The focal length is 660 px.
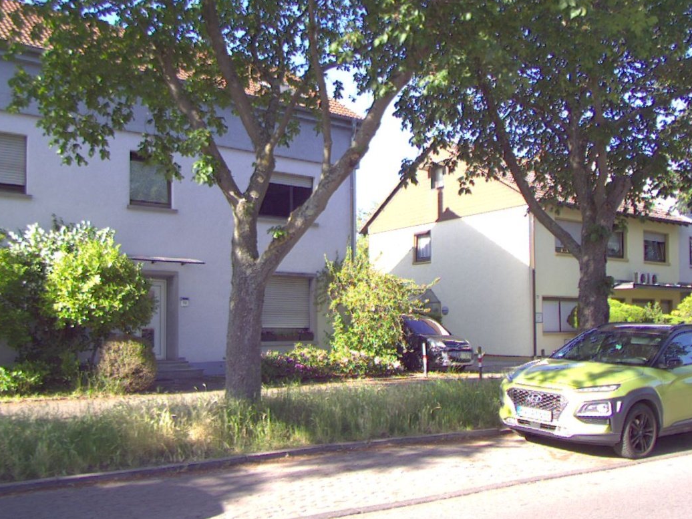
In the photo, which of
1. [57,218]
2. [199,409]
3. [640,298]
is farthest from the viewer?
[640,298]

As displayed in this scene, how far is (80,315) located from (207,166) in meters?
5.69

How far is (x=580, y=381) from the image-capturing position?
8.02m

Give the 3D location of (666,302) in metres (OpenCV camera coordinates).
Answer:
(15.00, 2.02, 32.39)

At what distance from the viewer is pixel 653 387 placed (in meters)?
8.50

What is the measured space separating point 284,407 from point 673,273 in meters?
29.3

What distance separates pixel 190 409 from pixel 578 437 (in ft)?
16.8

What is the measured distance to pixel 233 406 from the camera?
7.87 m

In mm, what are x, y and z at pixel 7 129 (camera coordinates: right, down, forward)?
(-7692, -2835, 14476)

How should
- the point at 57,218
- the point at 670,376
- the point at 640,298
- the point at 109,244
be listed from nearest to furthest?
1. the point at 670,376
2. the point at 109,244
3. the point at 57,218
4. the point at 640,298

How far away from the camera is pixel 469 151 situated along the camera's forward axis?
13.4 m

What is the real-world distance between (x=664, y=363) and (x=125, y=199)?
479 inches

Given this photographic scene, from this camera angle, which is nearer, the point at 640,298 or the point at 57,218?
the point at 57,218

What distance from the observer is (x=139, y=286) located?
1297cm

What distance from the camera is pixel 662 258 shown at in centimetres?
3227

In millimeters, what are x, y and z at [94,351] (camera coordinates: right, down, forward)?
(-6021, 2096, 15151)

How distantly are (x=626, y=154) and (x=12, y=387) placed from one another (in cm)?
1209

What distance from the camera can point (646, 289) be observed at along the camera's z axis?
1230 inches

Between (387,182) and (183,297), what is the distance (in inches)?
649

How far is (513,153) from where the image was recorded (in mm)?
16046

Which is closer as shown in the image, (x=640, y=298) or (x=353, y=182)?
(x=353, y=182)

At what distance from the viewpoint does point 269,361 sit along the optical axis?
52.6ft
